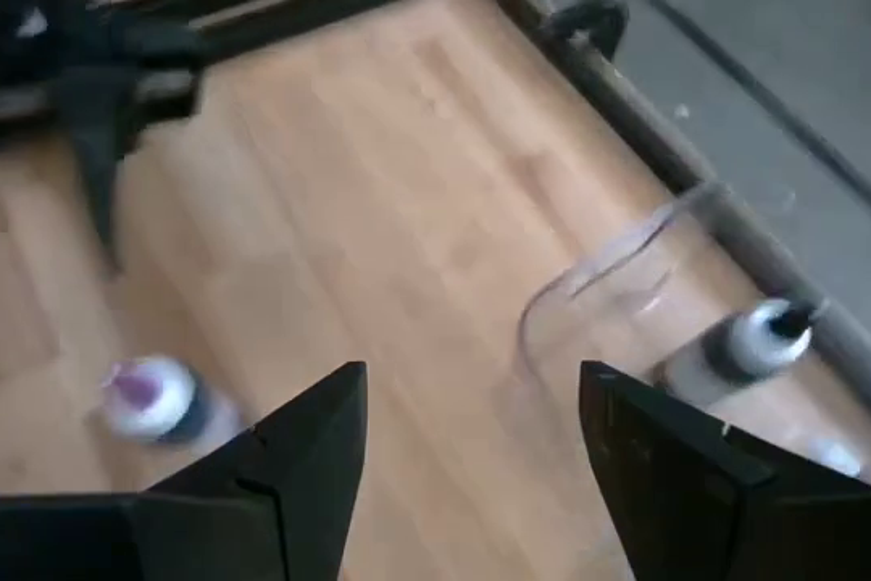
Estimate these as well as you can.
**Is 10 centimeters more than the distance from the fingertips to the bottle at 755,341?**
nope

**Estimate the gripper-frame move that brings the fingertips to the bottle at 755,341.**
14.0 centimeters to the right, 5.0 centimeters down and 12.2 centimeters forward

